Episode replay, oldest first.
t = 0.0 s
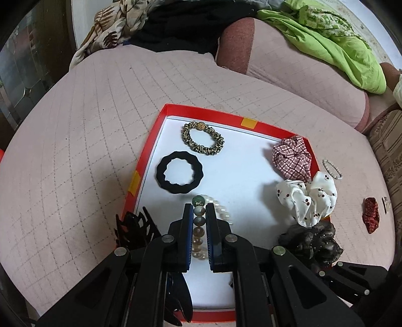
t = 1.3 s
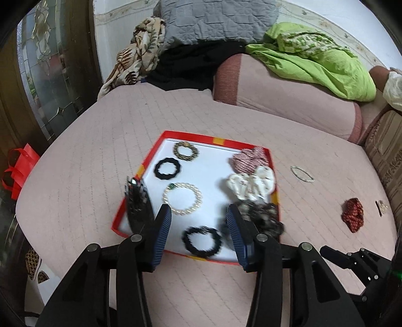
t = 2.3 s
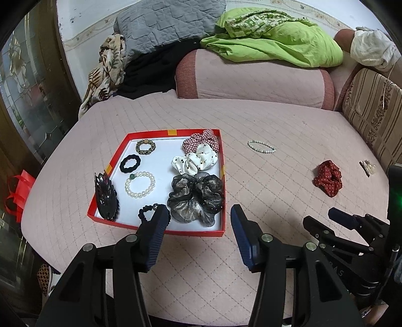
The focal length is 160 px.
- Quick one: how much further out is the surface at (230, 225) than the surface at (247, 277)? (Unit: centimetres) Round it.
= 6
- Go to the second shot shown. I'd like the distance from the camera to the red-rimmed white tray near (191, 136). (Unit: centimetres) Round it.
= 37
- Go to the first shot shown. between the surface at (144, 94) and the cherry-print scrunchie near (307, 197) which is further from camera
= surface at (144, 94)
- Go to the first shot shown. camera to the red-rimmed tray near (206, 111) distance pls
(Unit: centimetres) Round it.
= 23
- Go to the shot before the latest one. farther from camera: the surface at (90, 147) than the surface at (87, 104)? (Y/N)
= N
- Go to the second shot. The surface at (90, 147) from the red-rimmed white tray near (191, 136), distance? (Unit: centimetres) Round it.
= 30
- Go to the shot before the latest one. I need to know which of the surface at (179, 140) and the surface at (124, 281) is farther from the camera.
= surface at (179, 140)
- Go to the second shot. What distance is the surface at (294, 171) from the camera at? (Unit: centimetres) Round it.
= 34
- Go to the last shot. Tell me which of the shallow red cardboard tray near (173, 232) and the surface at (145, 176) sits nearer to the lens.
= shallow red cardboard tray near (173, 232)
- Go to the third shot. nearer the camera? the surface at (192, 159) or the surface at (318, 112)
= surface at (192, 159)
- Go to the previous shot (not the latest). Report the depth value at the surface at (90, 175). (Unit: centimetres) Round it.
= 30
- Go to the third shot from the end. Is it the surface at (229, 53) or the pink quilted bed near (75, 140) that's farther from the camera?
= surface at (229, 53)
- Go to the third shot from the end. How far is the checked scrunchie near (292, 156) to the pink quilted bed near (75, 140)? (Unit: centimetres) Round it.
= 35
